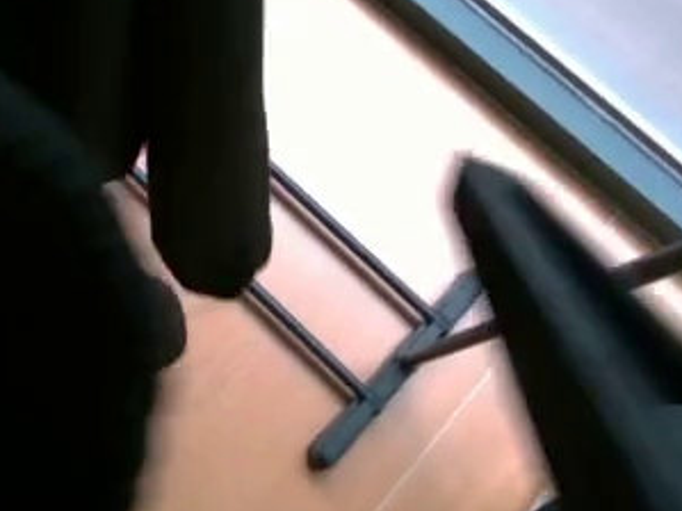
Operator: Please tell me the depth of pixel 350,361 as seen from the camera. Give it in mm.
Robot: 1135
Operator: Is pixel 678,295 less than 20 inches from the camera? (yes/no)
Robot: no
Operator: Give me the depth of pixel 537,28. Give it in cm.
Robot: 134.1
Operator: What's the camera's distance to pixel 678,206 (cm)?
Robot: 133.2
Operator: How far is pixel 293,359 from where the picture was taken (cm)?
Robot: 111.4
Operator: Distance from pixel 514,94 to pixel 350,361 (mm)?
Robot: 550
